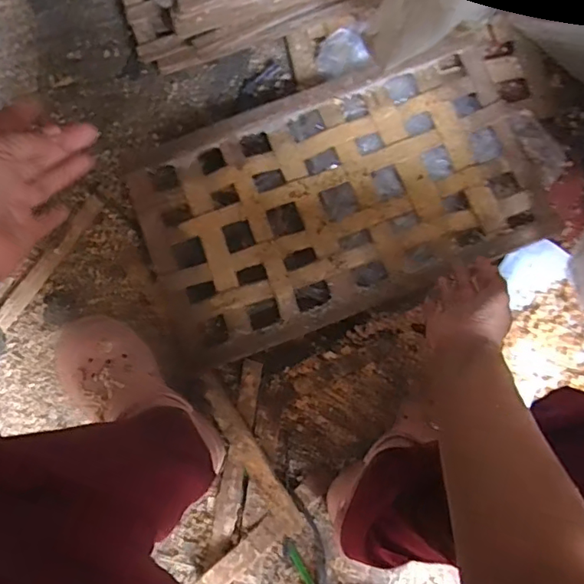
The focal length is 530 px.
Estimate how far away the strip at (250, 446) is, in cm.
69.4
